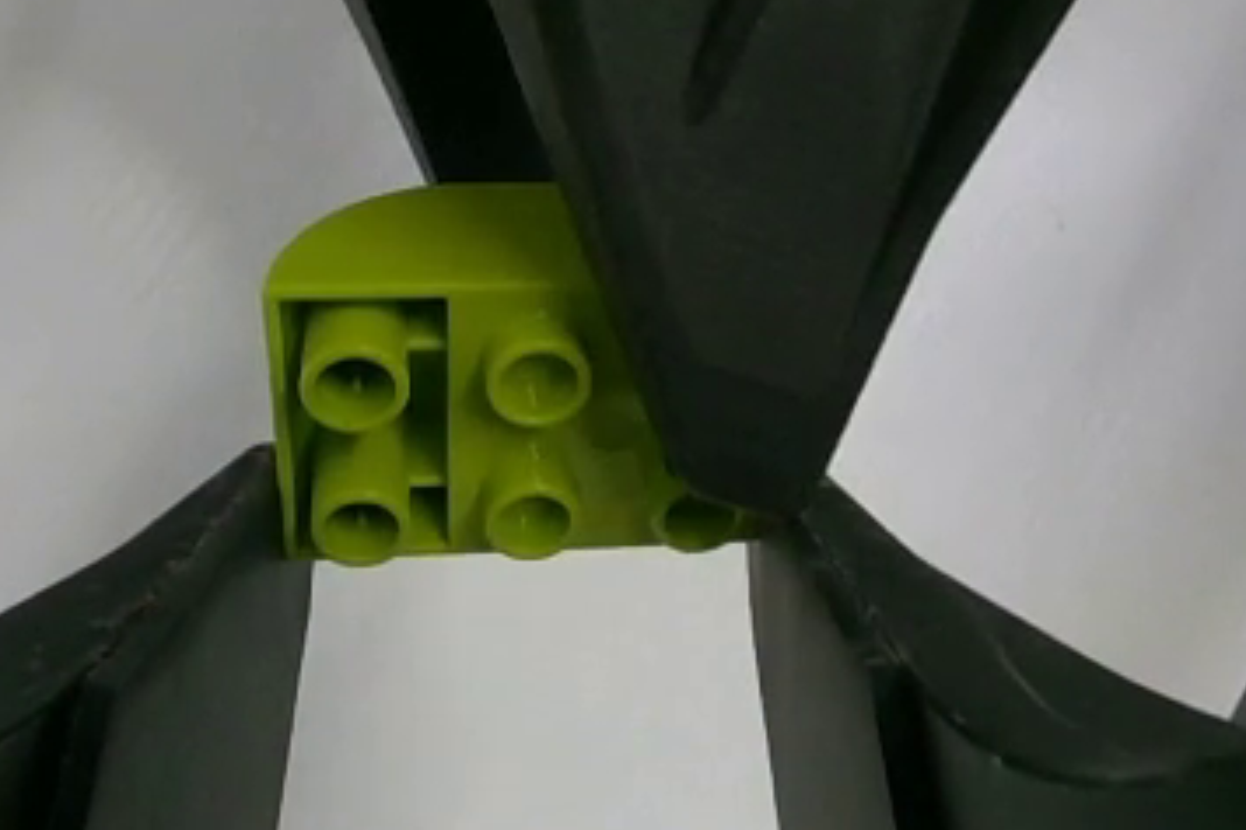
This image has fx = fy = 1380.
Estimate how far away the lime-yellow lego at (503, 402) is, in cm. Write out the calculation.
Actual size ≈ 3.4 cm
Endpoints: (490, 187), (513, 554)
Size in pixels = sqrt((513 - 490)^2 + (554 - 187)^2) = 368 px
Distance from the camera = focal length * actual size / size in pixels = 1380 * 3.4 / 368 = 12.8 cm
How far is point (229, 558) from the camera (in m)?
0.114
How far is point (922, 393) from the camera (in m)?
0.358
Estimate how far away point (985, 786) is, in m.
0.064
